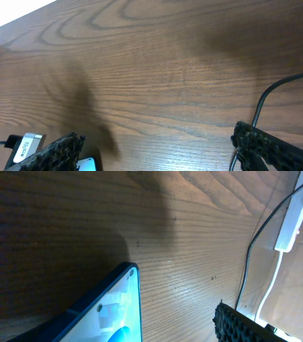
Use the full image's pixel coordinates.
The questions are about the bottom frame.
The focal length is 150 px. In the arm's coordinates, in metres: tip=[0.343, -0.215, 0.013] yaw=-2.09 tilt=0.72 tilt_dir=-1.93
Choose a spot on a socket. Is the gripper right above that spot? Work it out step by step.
Socket: pixel (289, 218)
Where the gripper would land: (141, 303)
Offset right in the picture ≈ 0.408 m
Offset up in the picture ≈ 0.032 m
Picture right, in the arm's axes = (cos(yaw), sin(yaw)) = (cos(-2.09), sin(-2.09)) = (-0.496, -0.868)
Picture up, in the arm's axes = (-sin(yaw), cos(yaw)) = (0.868, -0.496)
Move = offset right · picture right + offset up · picture up = 0.408 · (-0.496, -0.868) + 0.032 · (0.868, -0.496) = (-0.175, -0.370) m
New position = tip + move = (0.343, -0.215) + (-0.175, -0.370) = (0.168, -0.585) m
Length of the move = √((-0.175)² + (-0.370)²) = 0.409 m
Lined up (within 0.02 m)? 0.409 ≥ 0.02, so no
